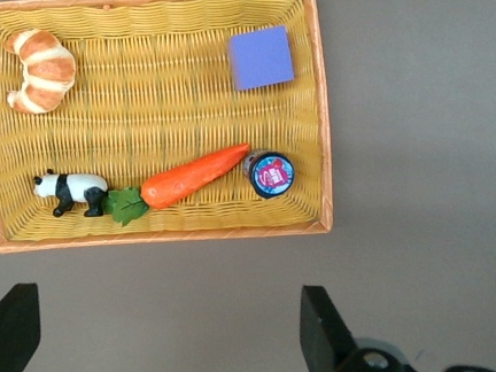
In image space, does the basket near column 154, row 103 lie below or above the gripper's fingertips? The basket near column 154, row 103 appears above the gripper's fingertips in the picture.
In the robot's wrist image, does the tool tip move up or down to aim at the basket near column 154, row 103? Go up.
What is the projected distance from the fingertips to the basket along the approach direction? 401 millimeters more.
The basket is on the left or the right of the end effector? The answer is left.
